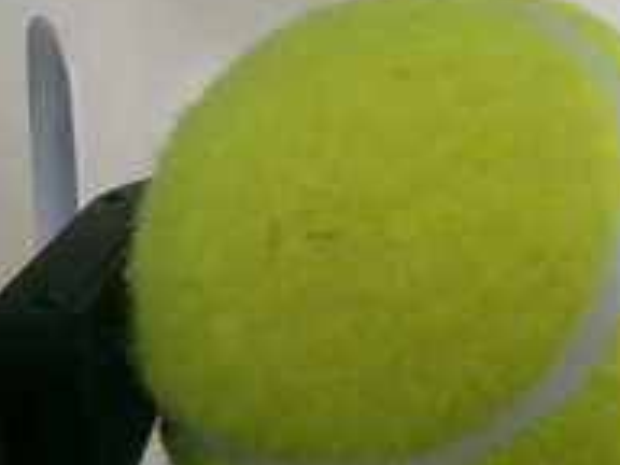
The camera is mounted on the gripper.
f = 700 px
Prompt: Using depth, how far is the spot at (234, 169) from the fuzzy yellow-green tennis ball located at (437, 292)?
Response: about 2.4 cm

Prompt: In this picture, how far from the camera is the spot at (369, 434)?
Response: about 6.1 cm

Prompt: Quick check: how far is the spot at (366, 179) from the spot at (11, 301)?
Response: about 3.9 cm

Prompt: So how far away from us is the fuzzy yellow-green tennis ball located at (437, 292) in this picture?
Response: about 6.1 cm

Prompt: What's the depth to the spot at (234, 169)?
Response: about 7.0 cm

